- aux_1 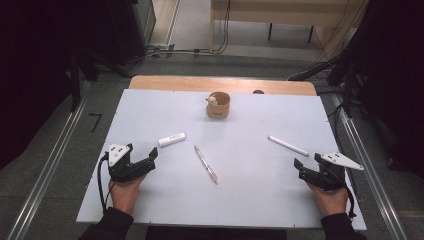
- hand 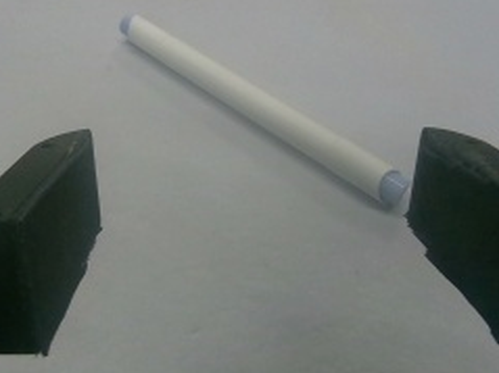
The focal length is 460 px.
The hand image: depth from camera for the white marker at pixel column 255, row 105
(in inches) 7.1
